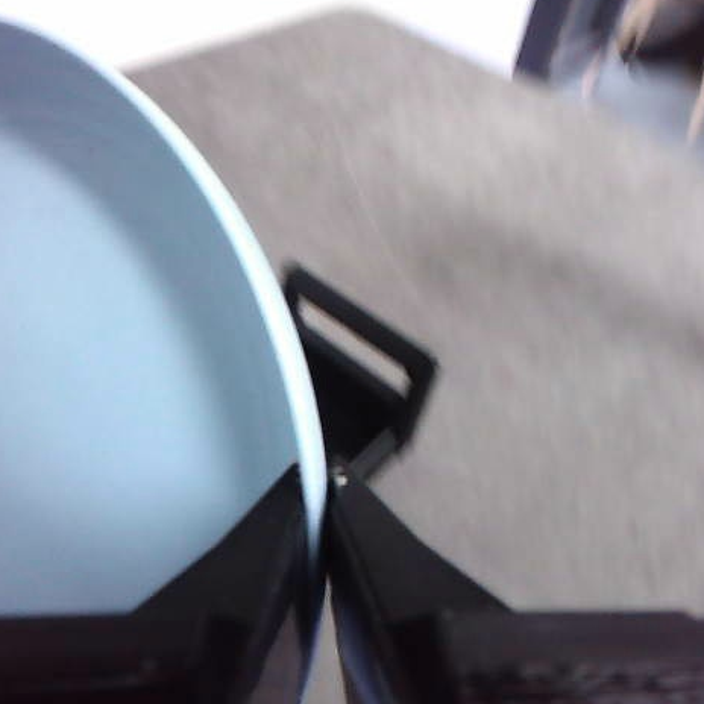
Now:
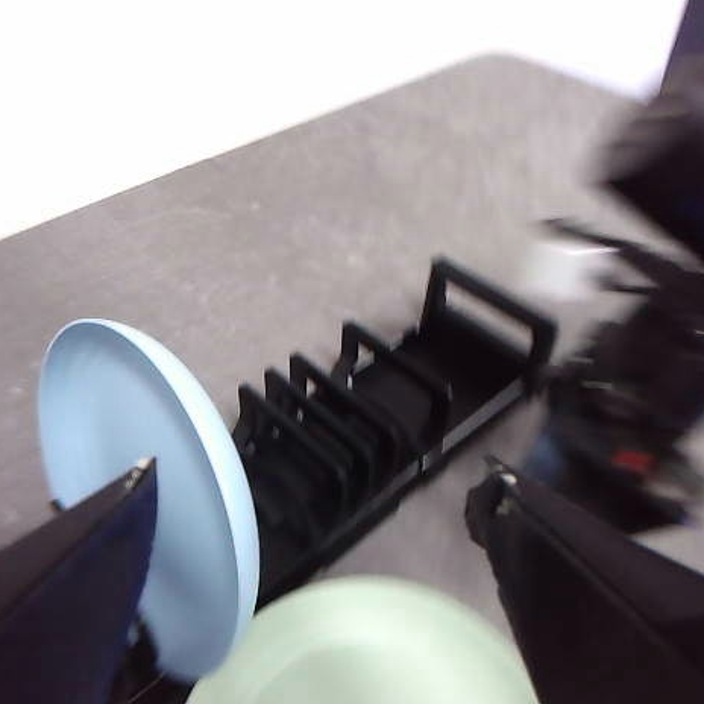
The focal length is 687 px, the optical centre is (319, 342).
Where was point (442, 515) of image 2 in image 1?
hidden
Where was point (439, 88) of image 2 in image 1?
[290, 44]
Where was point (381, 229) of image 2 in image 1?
hidden
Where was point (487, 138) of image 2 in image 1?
[346, 109]
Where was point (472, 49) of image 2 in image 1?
[328, 2]
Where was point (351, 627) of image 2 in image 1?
out of view
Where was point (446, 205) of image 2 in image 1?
[300, 188]
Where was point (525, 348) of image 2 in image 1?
[400, 386]
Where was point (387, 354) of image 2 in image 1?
hidden
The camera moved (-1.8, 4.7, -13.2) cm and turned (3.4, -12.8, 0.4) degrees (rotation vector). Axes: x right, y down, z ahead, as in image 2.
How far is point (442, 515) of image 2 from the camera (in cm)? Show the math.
In image 1: hidden, so can't triangulate
Depth ≈ 48.5 cm
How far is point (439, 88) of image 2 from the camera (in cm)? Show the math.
In image 1: (290, 44)
Lens distortion: small
Corrected for the turn = (290, 44) rotated by (-3.4, 12.8, -0.4) degrees = (442, 87)
Parallax in x = 442 − 439 = 3 px, too small to triangulate
Depth ≈ 101.1 cm
